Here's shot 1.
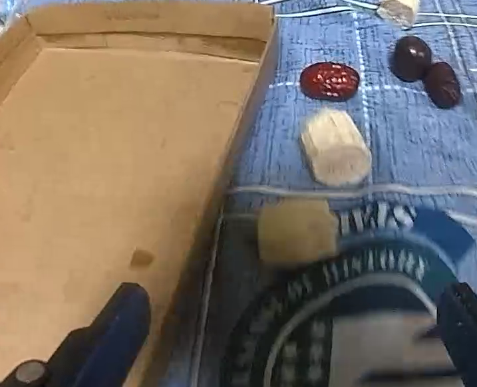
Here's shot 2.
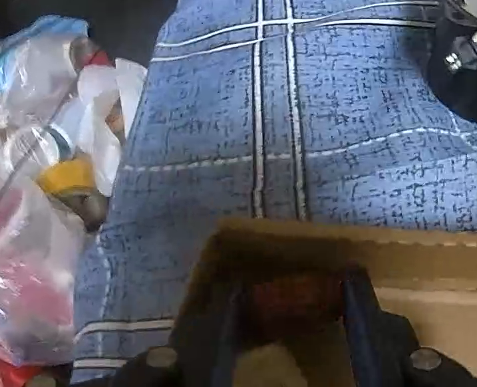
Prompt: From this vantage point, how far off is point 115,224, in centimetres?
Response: 16.2 centimetres

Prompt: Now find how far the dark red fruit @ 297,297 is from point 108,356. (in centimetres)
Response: 7.7 centimetres

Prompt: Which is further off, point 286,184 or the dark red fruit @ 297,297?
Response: Point 286,184

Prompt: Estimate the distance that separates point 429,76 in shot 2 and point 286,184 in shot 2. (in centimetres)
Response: 8.5 centimetres

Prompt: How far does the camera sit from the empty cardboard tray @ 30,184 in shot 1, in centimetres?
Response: 21.2 centimetres

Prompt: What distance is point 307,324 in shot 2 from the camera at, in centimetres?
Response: 11.7 centimetres

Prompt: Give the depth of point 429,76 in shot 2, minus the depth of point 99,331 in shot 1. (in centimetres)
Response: 7.8 centimetres

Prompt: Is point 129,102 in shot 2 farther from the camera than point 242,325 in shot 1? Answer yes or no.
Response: Yes

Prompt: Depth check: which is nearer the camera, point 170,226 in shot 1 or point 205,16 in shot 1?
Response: Point 170,226 in shot 1

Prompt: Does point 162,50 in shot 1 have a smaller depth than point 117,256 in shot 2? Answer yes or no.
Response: No

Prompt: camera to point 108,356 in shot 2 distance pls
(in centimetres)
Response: 13.9 centimetres

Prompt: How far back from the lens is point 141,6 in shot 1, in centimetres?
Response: 23.2 centimetres

